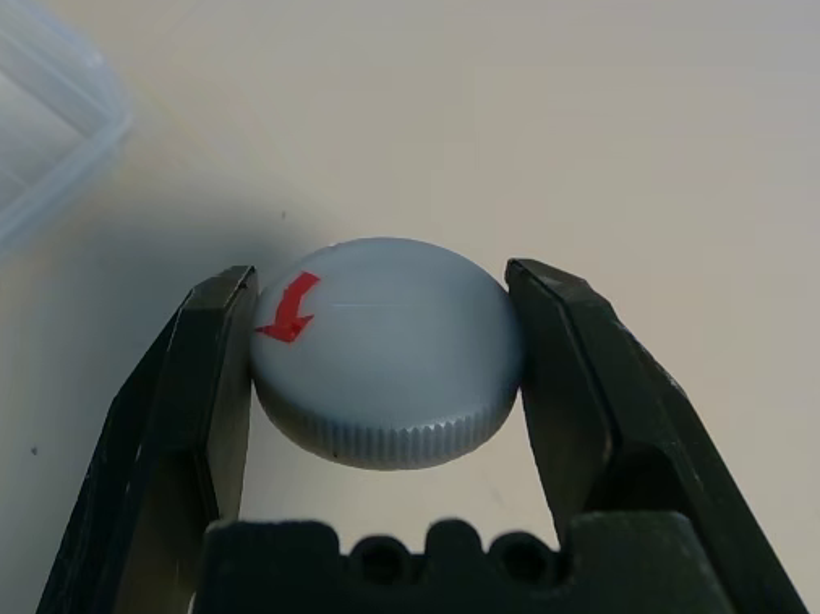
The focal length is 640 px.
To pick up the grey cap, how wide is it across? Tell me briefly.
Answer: Looks like 4.7 cm.
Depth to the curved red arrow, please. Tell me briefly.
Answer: About 11.3 cm.
